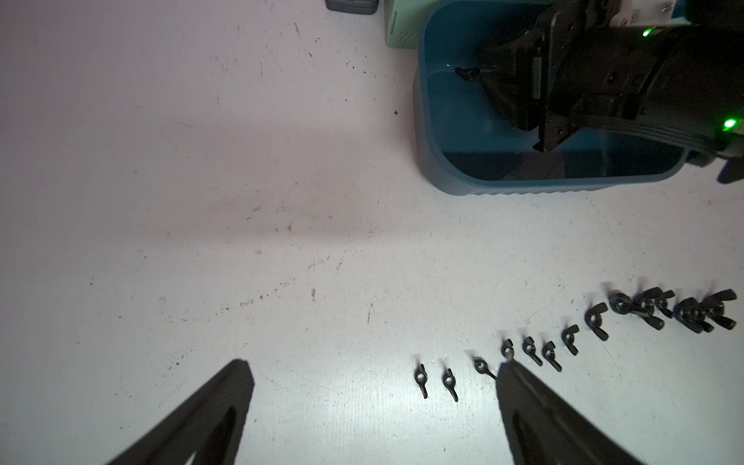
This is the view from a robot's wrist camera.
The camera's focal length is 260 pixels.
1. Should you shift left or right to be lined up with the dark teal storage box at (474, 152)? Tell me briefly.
The dark teal storage box at (474, 152) lies to the gripper's right.
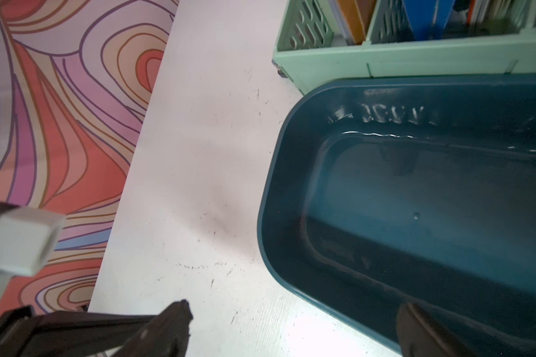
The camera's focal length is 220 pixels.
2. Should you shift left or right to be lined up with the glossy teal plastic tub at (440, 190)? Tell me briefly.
The glossy teal plastic tub at (440, 190) lies to the gripper's right.
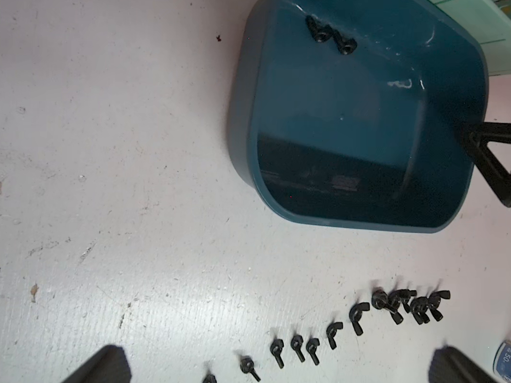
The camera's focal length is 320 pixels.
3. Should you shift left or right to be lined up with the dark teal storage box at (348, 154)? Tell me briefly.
The dark teal storage box at (348, 154) lies to the gripper's right.
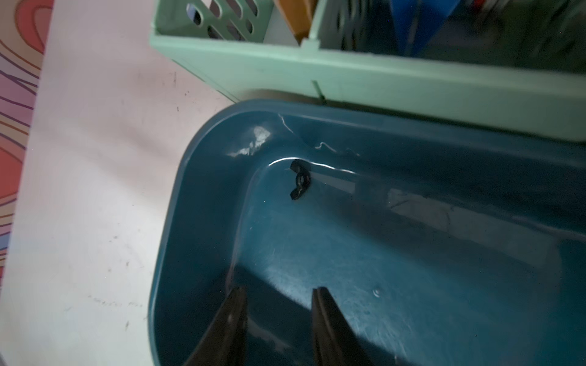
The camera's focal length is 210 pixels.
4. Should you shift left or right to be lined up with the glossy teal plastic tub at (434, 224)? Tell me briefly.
The glossy teal plastic tub at (434, 224) lies to the gripper's right.
